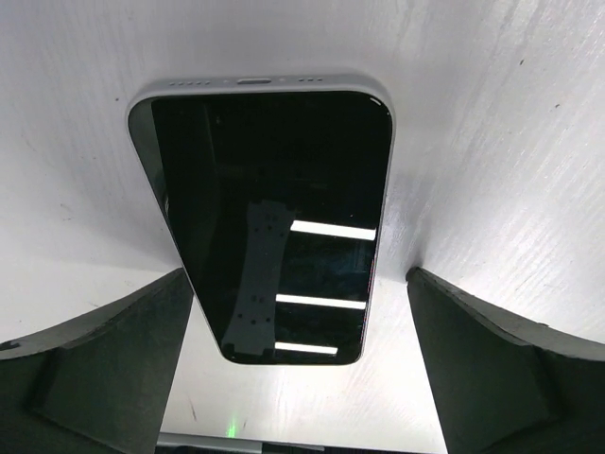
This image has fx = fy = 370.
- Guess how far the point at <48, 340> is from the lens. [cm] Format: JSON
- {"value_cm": 7.7}
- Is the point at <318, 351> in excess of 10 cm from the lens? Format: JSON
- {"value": true}
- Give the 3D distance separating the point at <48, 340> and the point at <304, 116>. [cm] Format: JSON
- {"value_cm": 7.6}
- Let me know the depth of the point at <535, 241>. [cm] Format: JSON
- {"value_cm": 12.8}
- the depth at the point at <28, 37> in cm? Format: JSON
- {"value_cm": 8.5}
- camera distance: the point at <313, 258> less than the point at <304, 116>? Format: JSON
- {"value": false}
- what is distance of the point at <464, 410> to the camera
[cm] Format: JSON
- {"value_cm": 10.0}
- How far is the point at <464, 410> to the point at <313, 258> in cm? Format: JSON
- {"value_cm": 6.4}
